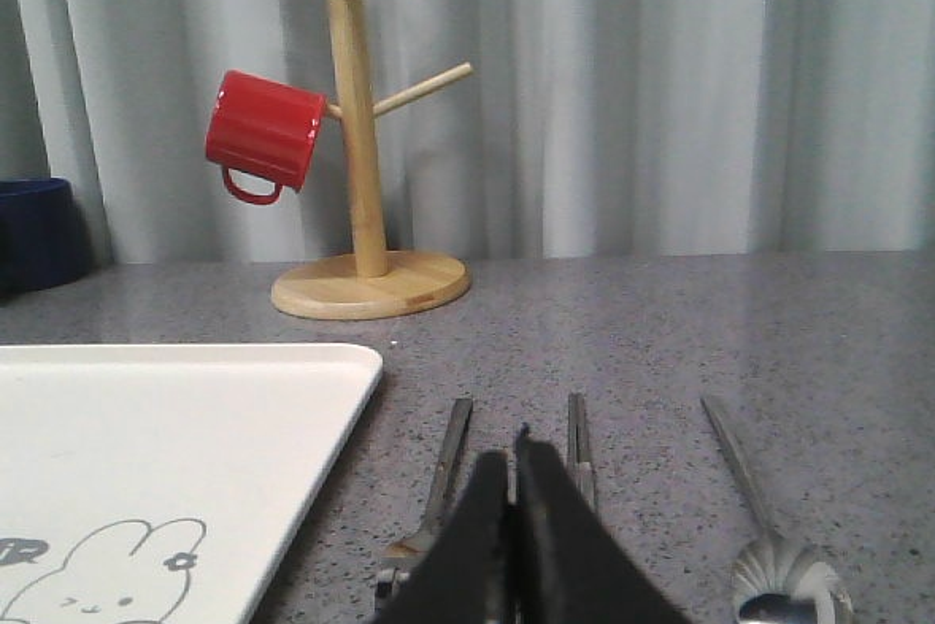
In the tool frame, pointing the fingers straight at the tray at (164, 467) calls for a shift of 15.7 cm to the left and 12.8 cm down.
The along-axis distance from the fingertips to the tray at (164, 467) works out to 20.6 cm.
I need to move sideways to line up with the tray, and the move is 15.7 cm to the left.
